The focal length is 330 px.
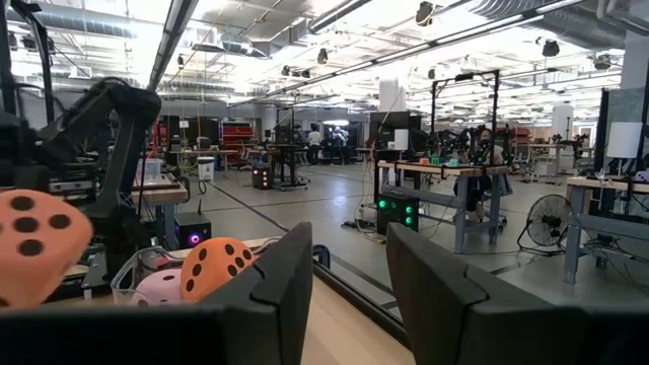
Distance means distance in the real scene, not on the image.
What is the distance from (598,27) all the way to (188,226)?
16.747ft

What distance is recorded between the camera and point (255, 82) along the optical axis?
230.36 inches

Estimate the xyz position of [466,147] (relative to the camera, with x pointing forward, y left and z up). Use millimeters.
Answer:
(3192, -1392, 321)

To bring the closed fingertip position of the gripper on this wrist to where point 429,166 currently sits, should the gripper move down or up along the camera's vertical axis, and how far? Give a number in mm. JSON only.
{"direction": "up", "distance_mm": 146}

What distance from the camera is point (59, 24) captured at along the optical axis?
3.929 meters

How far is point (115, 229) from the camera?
62.6 centimetres

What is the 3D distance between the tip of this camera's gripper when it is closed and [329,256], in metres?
0.709

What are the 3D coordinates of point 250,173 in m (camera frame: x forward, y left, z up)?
(6.685, 1.471, 0.136)

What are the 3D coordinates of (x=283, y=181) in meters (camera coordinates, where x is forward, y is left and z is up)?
(6.168, 0.750, -0.026)

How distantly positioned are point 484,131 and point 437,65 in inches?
102.66

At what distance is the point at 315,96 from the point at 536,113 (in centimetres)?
366.1

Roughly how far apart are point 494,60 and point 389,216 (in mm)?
3367

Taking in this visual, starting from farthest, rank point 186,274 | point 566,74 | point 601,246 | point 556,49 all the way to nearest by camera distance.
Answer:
point 566,74
point 556,49
point 601,246
point 186,274

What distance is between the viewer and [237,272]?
457 millimetres

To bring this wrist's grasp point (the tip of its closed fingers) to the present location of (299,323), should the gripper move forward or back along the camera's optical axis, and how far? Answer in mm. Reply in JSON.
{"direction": "back", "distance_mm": 30}

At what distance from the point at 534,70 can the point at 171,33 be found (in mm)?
5207

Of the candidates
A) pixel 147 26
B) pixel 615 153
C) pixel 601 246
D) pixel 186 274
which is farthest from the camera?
pixel 147 26

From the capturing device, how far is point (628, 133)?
6.849ft

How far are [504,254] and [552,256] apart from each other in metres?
0.422

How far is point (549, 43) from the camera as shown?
4594 mm

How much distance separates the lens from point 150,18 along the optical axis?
156.59 inches

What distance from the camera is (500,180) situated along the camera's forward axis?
10.671 ft

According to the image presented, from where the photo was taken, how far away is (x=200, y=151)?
5.420 metres

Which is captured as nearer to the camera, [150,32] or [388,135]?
[388,135]

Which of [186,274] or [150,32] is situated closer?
[186,274]

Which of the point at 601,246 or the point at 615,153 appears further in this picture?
the point at 601,246

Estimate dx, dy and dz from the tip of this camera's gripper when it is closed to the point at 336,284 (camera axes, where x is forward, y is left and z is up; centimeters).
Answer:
(51.8, -1.3, -17.9)
